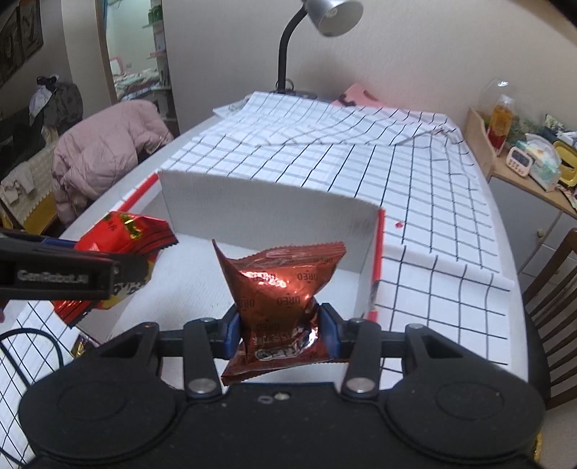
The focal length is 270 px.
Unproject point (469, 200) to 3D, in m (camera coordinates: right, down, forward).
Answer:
(0.382, -0.092, 0.450)

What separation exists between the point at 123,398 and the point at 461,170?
0.68 m

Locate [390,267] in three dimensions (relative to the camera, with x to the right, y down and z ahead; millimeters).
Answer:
(142, 30, 337)

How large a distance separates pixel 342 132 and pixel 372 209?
1.438 ft

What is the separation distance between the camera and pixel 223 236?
14.05 inches

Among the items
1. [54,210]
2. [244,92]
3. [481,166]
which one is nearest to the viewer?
[481,166]

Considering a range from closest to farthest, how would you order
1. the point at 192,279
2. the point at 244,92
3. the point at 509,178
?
the point at 192,279 → the point at 509,178 → the point at 244,92

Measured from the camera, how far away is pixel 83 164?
767 millimetres

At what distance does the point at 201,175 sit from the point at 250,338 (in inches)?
8.99

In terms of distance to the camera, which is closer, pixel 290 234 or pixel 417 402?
pixel 417 402

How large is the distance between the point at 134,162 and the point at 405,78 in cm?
100.1

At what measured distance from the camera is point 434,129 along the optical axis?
0.57 m

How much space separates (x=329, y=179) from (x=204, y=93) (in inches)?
34.95

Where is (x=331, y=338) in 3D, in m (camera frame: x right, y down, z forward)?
(0.020, 0.038, 0.104)

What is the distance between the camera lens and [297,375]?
0.23 m

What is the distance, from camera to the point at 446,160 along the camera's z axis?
1.742 ft

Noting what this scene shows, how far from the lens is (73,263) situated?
0.09m

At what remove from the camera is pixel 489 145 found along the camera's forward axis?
1.655 ft

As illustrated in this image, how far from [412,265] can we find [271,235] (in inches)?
7.72

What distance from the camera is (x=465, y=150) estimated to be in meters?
0.55

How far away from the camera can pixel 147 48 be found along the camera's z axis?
2.47m

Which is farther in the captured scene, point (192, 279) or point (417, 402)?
point (192, 279)
